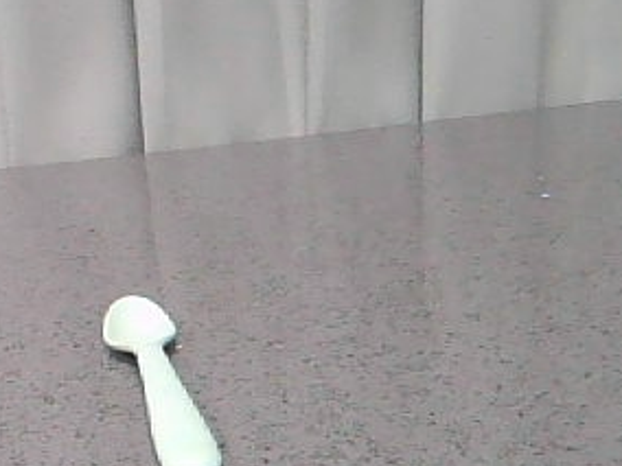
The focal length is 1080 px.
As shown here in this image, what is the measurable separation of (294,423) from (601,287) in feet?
0.646

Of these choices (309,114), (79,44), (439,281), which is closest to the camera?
(439,281)

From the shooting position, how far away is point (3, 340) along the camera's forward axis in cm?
51.0

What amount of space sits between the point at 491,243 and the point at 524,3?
13.93 inches

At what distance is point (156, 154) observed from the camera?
33.93 inches

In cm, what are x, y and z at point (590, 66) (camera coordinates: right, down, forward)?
(22.9, -13.7, 95.6)

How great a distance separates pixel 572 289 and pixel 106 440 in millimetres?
248

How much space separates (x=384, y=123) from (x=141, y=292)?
399 millimetres

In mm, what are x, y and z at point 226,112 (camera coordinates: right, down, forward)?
(-68, -97, 882)

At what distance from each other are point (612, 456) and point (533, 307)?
0.139 metres

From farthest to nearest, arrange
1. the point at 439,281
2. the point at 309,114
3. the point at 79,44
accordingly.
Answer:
1. the point at 309,114
2. the point at 79,44
3. the point at 439,281

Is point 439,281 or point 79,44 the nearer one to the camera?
point 439,281

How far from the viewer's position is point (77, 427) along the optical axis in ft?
1.383

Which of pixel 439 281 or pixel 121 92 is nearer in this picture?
pixel 439 281

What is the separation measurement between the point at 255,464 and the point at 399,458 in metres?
0.052

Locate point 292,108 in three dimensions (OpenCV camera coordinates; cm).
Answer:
(-1.6, -10.2, 89.9)

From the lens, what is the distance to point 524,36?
3.011 ft

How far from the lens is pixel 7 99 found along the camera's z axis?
834mm

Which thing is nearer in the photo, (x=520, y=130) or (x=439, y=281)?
(x=439, y=281)

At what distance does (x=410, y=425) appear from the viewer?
0.417 m

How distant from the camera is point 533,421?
417 mm

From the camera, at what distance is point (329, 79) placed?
2.928ft

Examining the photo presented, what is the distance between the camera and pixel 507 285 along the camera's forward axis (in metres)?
0.554
